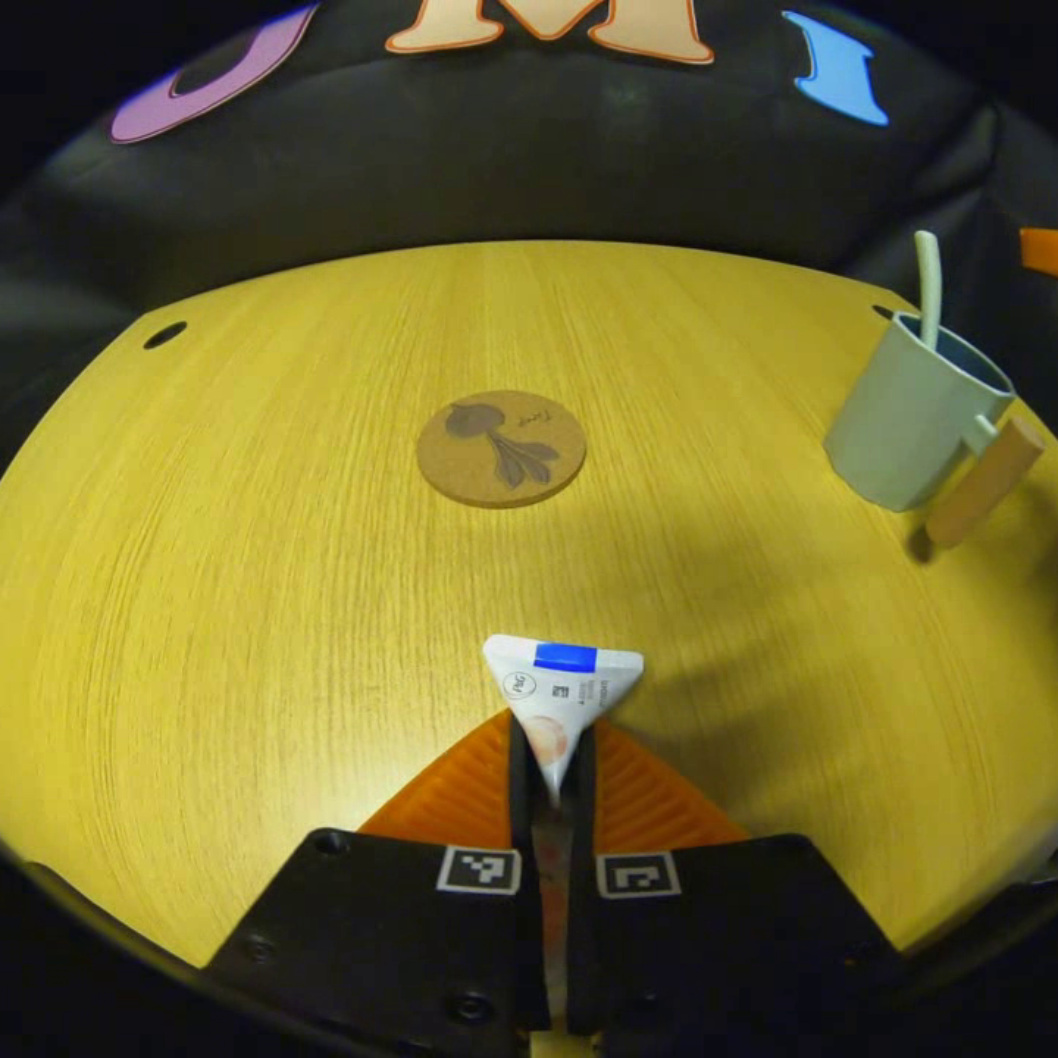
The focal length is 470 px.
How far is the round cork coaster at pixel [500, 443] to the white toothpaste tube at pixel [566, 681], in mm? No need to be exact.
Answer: 138
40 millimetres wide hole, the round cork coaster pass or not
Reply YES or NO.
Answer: NO
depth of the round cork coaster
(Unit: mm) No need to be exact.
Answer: 221
